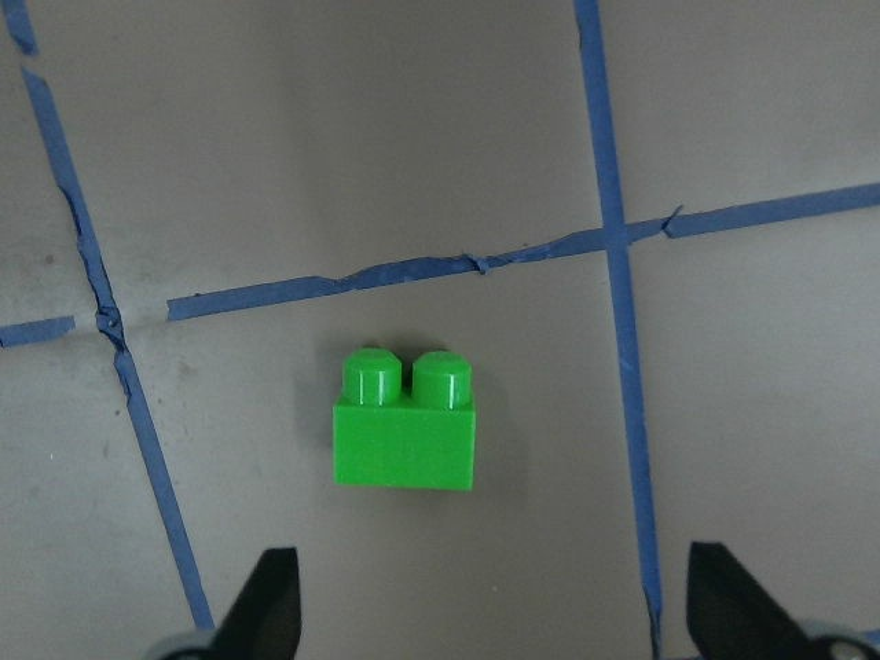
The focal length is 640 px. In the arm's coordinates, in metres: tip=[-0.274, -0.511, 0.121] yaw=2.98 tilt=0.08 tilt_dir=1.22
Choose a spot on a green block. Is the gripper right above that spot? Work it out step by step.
Green block: pixel (399, 439)
Spot straight below the gripper: (474, 411)
Error right in the image ≈ -0.034 m
Error up in the image ≈ -0.012 m
Image right, in the arm's axes = (cos(yaw), sin(yaw)) = (cos(2.98), sin(2.98)) = (-0.987, 0.161)
Image up, in the arm's axes = (-sin(yaw), cos(yaw)) = (-0.161, -0.987)
Move = error right × image right + error up × image up = -0.034 × (-0.987, 0.161) + (-0.012) × (-0.161, -0.987) = (0.035, 0.006) m
Target = tip + move = (-0.274, -0.511) + (0.035, 0.006) = (-0.239, -0.505) m
Distance to move = √(0.035² + 0.006²) = 0.036 m
Lined up (within 0.02 m)? 0.036 ≥ 0.02, so no
